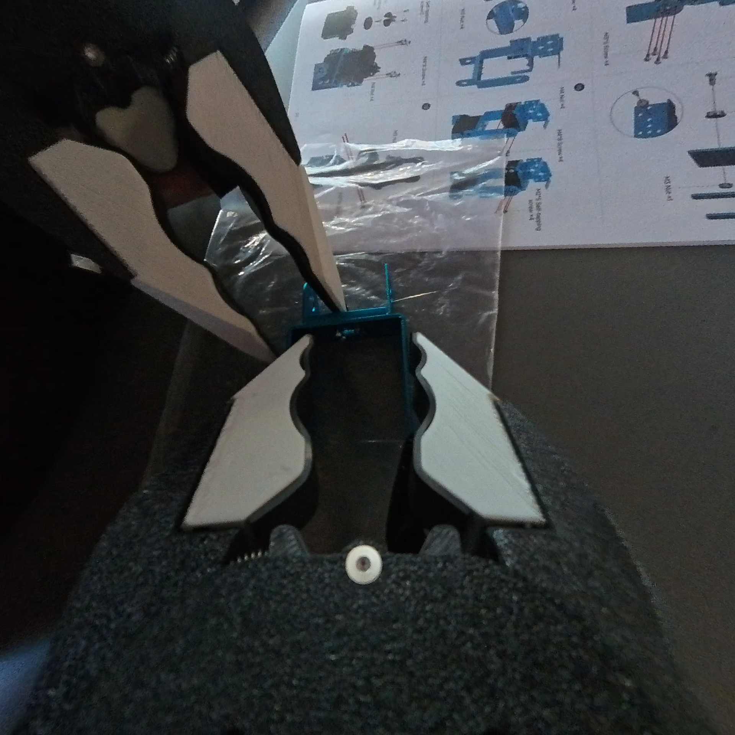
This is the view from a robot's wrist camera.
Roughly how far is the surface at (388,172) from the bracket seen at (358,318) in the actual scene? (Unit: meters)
Taking depth into account, the surface at (388,172) and the bracket seen at (358,318) are 0.107 m apart.
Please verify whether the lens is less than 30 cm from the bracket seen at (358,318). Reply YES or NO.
YES
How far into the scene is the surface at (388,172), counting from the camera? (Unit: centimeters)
Relative to the camera, the surface at (388,172) sits at a depth of 18.8 cm.
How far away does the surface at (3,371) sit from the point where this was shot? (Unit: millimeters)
From the lens, the surface at (3,371) is about 152 mm away.
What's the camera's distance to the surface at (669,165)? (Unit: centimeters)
The surface at (669,165) appears at a camera distance of 15.7 cm.
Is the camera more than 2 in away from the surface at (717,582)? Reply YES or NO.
YES
